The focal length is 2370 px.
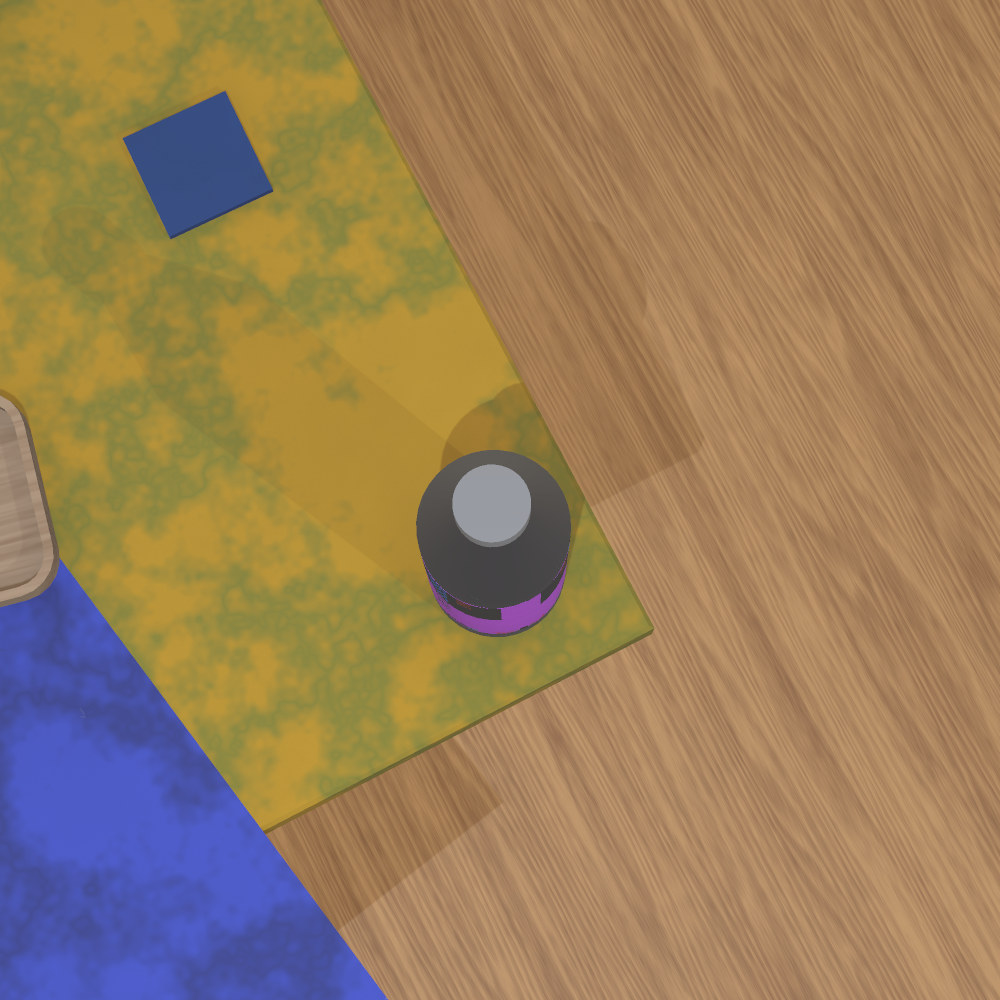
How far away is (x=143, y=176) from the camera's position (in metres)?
1.112

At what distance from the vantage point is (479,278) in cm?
192.6

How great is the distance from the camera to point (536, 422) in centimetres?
109.6

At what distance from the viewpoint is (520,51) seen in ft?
6.421

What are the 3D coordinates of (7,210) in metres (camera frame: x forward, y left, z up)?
(1.115, 0.232, 0.136)

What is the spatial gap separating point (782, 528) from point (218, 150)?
0.875 m

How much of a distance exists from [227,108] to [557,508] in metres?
0.296

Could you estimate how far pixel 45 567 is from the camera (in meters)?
1.072

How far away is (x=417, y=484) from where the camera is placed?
1092 mm

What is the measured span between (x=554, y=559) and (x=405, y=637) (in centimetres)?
15.3

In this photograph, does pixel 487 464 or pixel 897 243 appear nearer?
pixel 487 464

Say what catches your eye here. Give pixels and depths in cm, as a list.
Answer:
- bottle (494,541): 89.7 cm

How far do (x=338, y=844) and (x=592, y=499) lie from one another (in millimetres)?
339

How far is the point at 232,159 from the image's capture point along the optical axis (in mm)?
1113

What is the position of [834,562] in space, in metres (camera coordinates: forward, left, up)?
(1.886, -0.266, -0.050)

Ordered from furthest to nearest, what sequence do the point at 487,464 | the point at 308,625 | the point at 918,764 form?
the point at 918,764 > the point at 308,625 > the point at 487,464

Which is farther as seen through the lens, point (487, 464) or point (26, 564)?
point (26, 564)

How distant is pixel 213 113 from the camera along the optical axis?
43.98 inches
